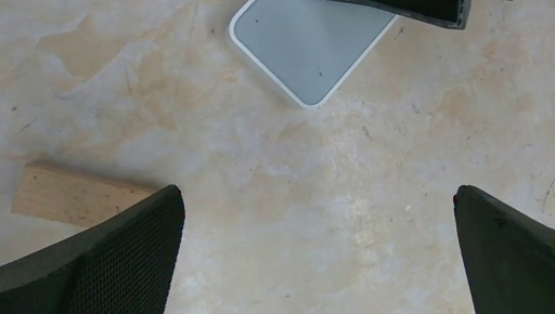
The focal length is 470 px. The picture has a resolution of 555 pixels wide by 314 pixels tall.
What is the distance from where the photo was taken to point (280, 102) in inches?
11.17

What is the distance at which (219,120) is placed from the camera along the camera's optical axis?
27.6cm

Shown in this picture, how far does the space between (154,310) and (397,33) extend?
23.8 centimetres

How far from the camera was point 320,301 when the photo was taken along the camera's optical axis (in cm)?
30.0

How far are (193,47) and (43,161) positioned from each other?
0.099 meters

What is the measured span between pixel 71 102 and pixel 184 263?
0.108 m

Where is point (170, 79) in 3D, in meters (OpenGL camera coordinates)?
(-0.059, 0.044, -0.267)

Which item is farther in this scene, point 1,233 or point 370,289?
point 370,289

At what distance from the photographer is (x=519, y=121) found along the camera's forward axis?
32.8cm

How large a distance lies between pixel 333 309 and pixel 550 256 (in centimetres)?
23.1

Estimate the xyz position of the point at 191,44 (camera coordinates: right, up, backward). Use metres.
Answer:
(-0.048, 0.064, -0.268)

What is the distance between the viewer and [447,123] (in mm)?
313

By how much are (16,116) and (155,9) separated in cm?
9.1

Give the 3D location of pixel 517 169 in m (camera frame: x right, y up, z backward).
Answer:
(0.177, -0.009, -0.330)

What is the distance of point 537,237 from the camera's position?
96 mm

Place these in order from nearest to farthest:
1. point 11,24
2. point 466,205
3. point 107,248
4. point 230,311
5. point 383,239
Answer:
point 107,248 < point 466,205 < point 11,24 < point 230,311 < point 383,239

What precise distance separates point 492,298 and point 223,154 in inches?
7.42

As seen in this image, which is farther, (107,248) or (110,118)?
(110,118)

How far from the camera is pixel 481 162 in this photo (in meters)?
0.323

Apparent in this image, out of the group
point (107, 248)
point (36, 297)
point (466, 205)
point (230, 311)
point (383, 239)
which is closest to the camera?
point (36, 297)

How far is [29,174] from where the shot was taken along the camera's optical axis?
241 mm

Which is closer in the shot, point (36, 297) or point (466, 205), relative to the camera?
point (36, 297)

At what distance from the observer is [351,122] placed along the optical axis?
296 millimetres
